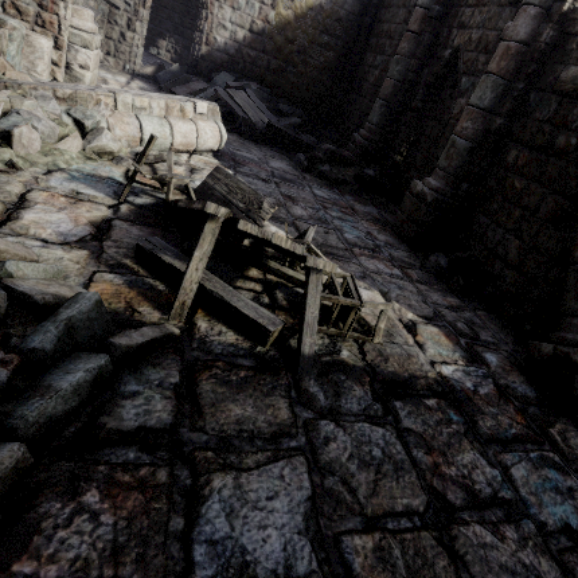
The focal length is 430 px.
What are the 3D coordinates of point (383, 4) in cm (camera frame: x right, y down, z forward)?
(337, -990, 1473)

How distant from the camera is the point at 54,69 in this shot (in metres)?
10.3

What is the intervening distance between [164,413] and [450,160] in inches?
304

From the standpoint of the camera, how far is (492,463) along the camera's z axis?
3836 millimetres

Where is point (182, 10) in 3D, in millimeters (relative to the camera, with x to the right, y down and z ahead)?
(-5292, -14187, 22574)

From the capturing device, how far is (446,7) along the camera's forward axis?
10.8 meters

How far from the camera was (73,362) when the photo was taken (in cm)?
309

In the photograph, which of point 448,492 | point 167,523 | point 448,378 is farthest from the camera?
point 448,378

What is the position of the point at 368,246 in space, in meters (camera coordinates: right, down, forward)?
(1.59, -0.81, 8.20)

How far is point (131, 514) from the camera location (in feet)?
8.38

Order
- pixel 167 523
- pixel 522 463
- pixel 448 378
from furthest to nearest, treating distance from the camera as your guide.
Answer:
1. pixel 448 378
2. pixel 522 463
3. pixel 167 523

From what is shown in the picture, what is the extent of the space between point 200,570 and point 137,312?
7.77 ft

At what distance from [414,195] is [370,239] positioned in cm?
164

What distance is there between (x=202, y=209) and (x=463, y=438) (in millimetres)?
3312

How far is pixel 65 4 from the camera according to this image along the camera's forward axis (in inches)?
384

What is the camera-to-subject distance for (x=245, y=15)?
49.6ft

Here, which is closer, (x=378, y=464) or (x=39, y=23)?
(x=378, y=464)

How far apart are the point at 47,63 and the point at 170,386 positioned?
31.4ft

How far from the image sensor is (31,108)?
6.79 m

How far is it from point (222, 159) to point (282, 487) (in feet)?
27.3

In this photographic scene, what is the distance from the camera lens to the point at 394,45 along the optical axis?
13.4m

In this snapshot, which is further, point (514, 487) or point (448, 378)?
point (448, 378)
